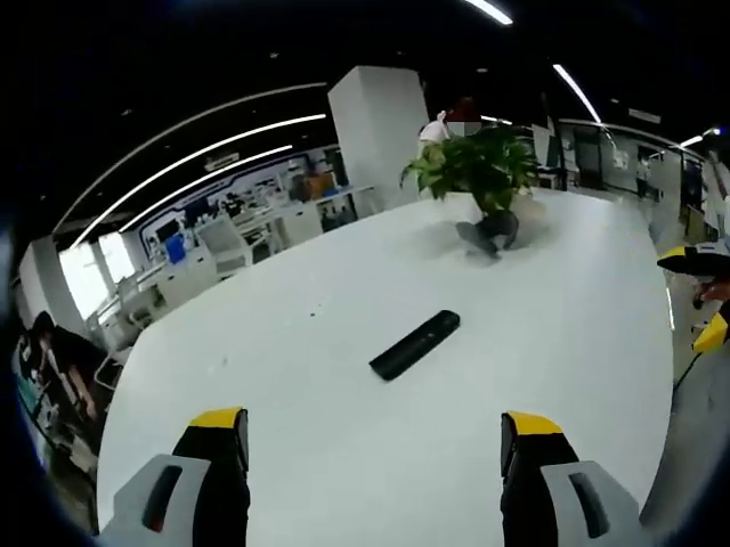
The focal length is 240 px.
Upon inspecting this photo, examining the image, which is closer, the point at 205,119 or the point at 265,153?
the point at 205,119

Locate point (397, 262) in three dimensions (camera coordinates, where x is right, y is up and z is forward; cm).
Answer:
(4.9, 7.2, 58.7)

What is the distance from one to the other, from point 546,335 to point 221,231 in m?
1.987

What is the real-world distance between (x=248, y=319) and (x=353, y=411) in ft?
1.254

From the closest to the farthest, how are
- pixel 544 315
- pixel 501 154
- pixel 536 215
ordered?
1. pixel 544 315
2. pixel 501 154
3. pixel 536 215

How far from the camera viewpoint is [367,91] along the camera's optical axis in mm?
2129

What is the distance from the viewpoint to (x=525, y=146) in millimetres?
470

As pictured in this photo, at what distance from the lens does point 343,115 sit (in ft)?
8.658

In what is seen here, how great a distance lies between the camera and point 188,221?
11.397ft

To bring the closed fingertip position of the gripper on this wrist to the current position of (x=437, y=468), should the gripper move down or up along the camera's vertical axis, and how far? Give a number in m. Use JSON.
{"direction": "down", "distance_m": 0.119}

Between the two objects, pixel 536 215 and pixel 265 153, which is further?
pixel 265 153

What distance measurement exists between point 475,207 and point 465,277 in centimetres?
33.5

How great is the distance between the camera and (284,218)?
234.5 centimetres

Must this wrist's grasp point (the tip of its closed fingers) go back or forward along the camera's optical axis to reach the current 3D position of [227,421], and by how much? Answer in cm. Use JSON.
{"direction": "back", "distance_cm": 4.7}

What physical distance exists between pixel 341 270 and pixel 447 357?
39.5cm

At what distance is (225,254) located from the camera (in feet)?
5.470

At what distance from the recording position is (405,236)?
2.446 ft

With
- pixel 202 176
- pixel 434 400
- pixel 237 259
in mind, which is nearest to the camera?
pixel 434 400

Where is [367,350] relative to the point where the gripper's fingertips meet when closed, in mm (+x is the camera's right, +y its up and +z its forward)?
(-12, -36, 225)

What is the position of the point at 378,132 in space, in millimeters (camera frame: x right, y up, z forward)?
(6, 1889, 2410)

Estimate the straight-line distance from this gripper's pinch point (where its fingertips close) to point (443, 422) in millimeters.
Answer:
153

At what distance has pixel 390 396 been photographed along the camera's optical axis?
27.2 cm

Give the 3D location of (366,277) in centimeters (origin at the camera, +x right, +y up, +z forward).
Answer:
(-2.5, 3.3, 55.7)

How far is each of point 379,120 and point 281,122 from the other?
7.877ft

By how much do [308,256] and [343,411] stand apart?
622 mm

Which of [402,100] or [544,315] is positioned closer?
[544,315]

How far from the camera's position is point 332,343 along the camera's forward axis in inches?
15.01
